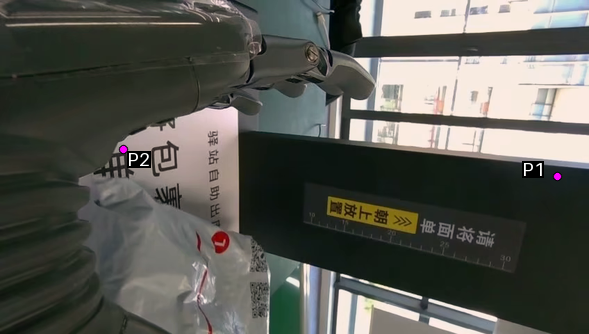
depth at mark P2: 22 centimetres
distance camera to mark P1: 23 centimetres
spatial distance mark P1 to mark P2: 33 centimetres
